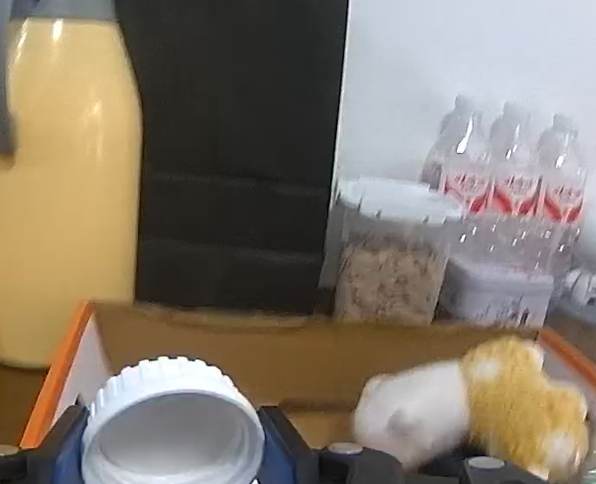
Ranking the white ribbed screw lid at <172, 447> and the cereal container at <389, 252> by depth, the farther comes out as the cereal container.
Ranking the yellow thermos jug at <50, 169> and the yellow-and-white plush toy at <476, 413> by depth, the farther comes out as the yellow thermos jug.
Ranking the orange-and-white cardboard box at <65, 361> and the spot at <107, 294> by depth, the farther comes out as the spot at <107, 294>.
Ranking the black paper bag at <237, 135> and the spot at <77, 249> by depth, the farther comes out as the black paper bag at <237, 135>.
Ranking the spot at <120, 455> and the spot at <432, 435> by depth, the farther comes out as the spot at <432, 435>.
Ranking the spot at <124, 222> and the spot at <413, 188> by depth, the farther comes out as the spot at <413, 188>.
